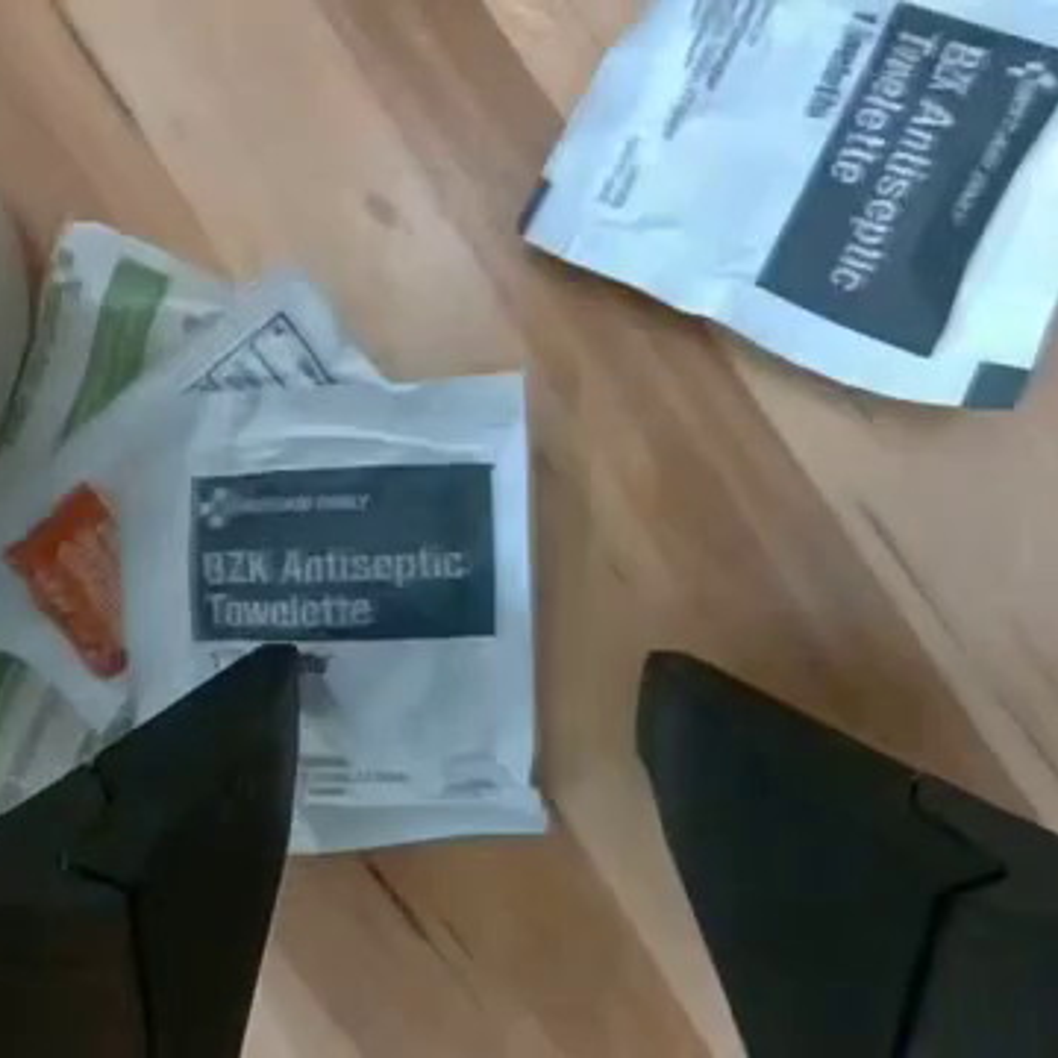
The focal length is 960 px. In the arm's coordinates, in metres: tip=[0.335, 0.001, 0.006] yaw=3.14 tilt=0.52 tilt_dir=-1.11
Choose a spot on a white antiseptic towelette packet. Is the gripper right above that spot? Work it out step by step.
White antiseptic towelette packet: pixel (339, 601)
Spot straight below the gripper: (498, 708)
Offset right in the image ≈ -0.018 m
Offset up in the image ≈ 0.012 m
Image right, in the arm's axes = (cos(yaw), sin(yaw)) = (cos(3.14), sin(3.14)) = (-1.000, 0.002)
Image up, in the arm's axes = (-sin(yaw), cos(yaw)) = (-0.002, -1.000)
Move = offset right * image right + offset up * image up = -0.018 * (-1.000, 0.002) + 0.012 * (-0.002, -1.000) = (0.018, -0.012) m
Goal = tip + move = (0.335, 0.001) + (0.018, -0.012) = (0.353, -0.011) m
Length of the move = sqrt(0.018^2 + (-0.012)^2) = 0.022 m
Lined up (within 0.02 m)? 0.022 >= 0.02, so no
